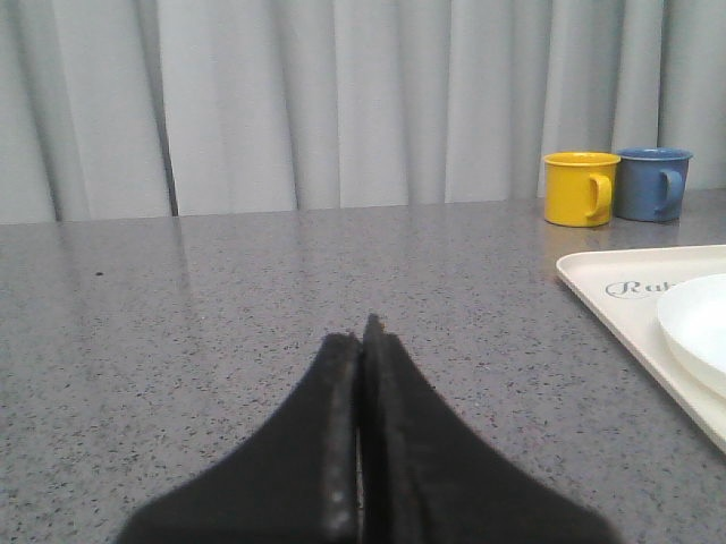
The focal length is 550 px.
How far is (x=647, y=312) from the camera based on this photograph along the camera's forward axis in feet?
1.23

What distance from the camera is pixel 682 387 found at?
28.6cm

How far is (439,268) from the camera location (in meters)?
0.49

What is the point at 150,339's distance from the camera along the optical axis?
383 millimetres

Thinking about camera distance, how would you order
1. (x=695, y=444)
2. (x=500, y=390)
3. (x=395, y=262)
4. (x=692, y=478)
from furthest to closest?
(x=395, y=262) → (x=500, y=390) → (x=695, y=444) → (x=692, y=478)

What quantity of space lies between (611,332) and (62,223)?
2.138ft

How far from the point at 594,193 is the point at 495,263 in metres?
0.15

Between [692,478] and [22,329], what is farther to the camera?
[22,329]

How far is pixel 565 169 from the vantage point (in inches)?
22.82

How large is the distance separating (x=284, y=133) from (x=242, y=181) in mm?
81

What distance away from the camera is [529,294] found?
42.2cm

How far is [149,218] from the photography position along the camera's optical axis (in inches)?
28.23

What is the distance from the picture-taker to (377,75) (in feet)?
2.18

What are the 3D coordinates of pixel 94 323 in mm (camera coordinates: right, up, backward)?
(-198, -57, -413)

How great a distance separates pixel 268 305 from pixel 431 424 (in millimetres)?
358

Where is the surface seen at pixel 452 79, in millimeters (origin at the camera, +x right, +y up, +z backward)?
(108, 204, -682)

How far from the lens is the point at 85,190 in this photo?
0.70 meters

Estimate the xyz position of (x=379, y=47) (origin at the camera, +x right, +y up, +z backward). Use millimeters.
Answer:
(18, 235, -656)

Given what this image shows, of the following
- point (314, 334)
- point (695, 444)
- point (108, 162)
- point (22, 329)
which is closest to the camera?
point (695, 444)

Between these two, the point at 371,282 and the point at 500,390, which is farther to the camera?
the point at 371,282

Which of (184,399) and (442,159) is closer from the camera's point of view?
(184,399)

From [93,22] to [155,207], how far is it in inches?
8.68

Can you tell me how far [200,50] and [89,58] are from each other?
0.412ft
